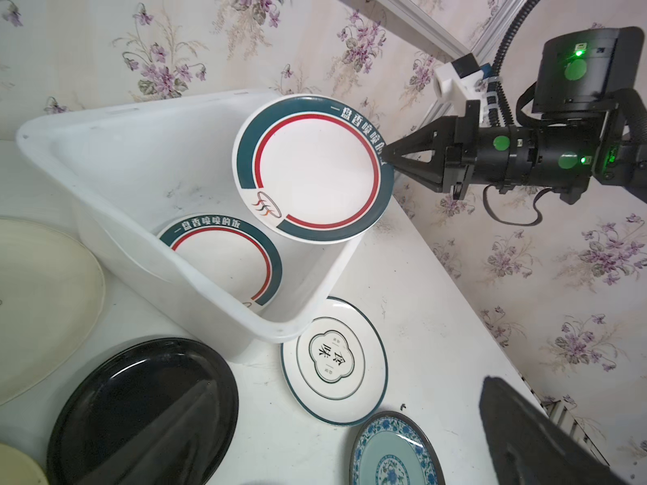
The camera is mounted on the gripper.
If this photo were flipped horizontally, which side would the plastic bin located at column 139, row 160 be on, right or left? right
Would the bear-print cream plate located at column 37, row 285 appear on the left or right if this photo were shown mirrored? right
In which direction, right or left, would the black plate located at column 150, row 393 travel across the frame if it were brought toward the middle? right
